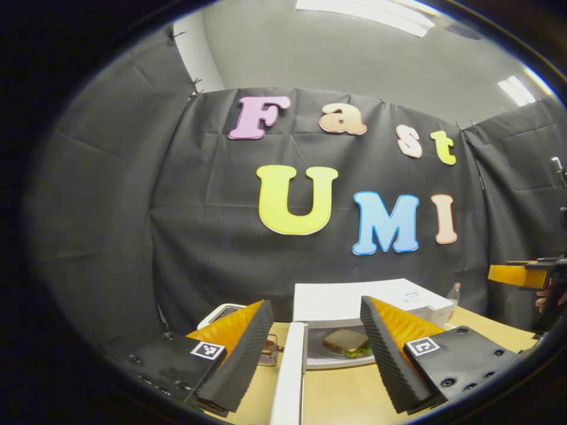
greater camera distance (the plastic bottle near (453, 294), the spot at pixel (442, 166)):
spot at pixel (442, 166)
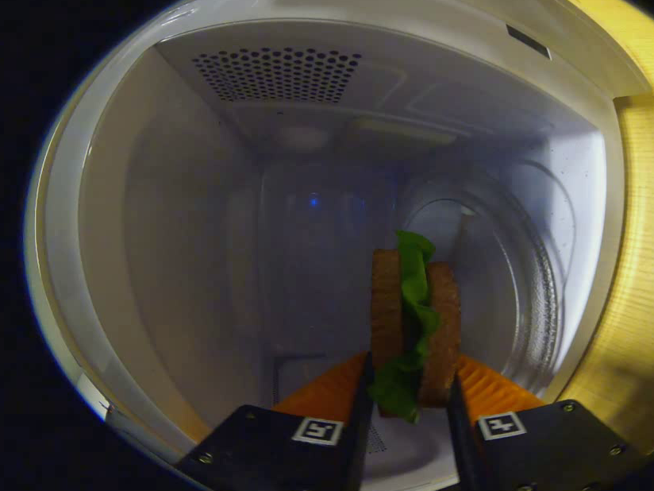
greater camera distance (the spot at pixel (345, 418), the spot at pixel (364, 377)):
spot at pixel (364, 377)
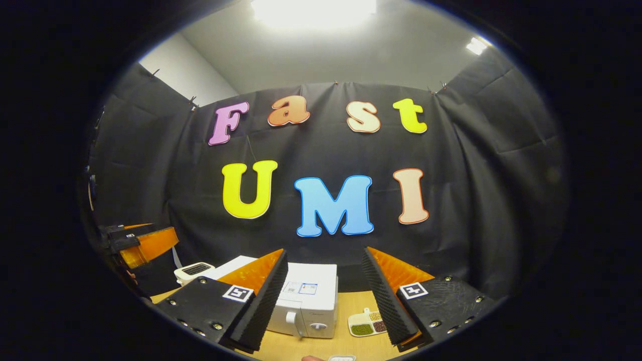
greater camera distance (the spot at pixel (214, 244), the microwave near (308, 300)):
spot at pixel (214, 244)
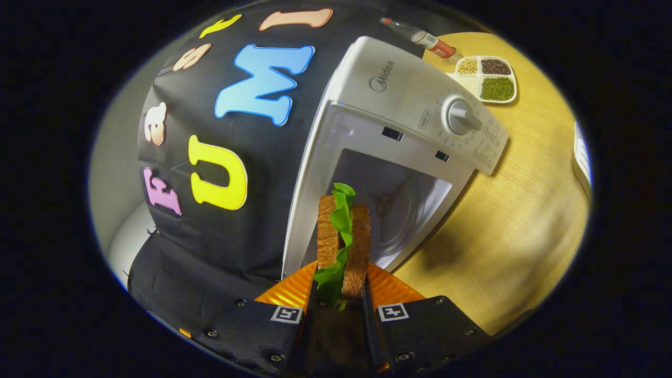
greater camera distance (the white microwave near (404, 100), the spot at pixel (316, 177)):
spot at pixel (316, 177)
